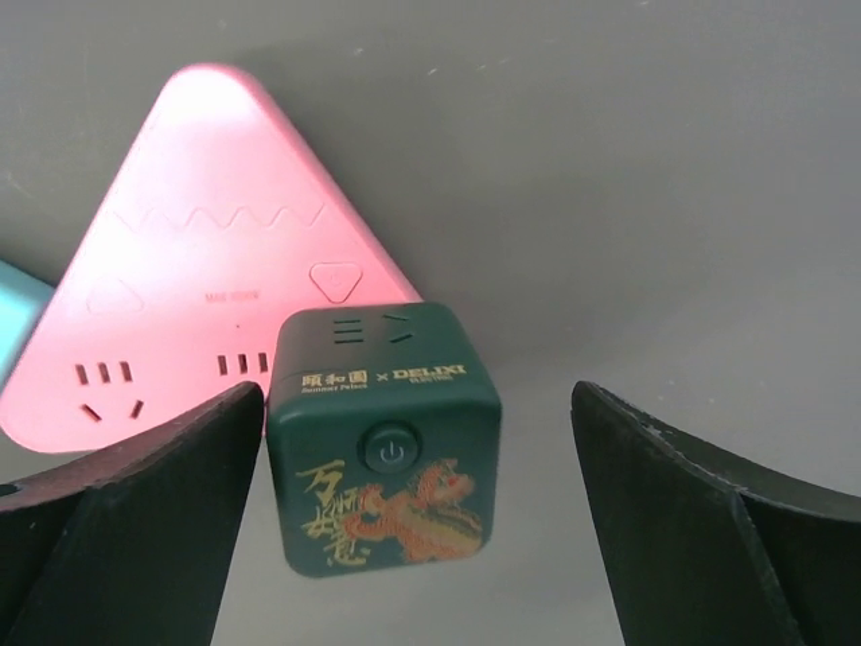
If the pink triangular power strip @ <222, 232> should be pushed toward the dark green cube plug @ <384, 420>, do the fingers go on its left or right side in the camera image?

Left.

Would it be wrong to say the gripper is to the right of the pink triangular power strip @ <222, 232> in the wrist camera image?

No.

